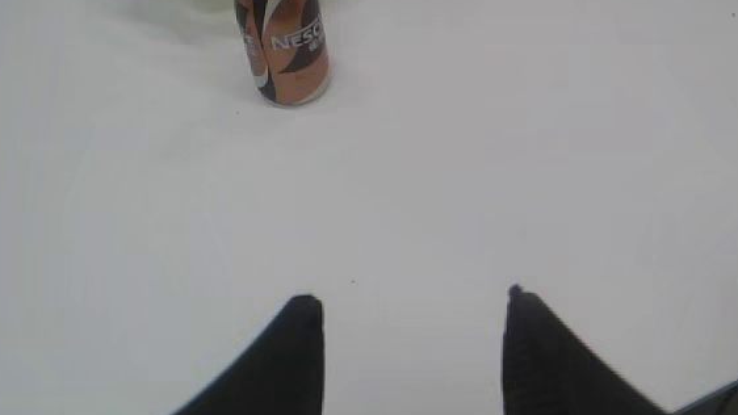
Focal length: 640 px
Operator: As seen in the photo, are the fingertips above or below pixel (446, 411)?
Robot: Above
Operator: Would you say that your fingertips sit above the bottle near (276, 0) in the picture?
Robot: No
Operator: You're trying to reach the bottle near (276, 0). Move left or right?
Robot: Left
